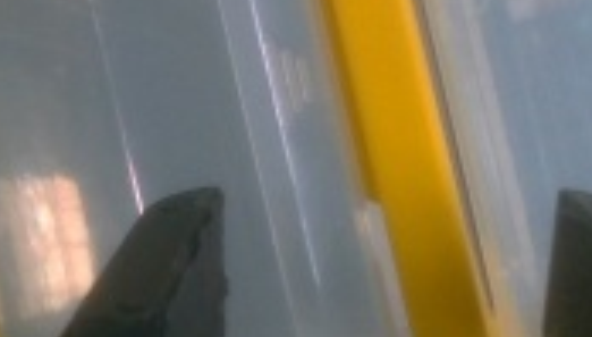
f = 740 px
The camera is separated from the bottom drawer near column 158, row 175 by 14.0 centimetres.
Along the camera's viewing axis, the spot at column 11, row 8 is 14.9 centimetres out.
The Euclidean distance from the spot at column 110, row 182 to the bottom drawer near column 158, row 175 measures 1.1 centimetres.
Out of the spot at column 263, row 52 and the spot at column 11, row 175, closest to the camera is the spot at column 263, row 52.
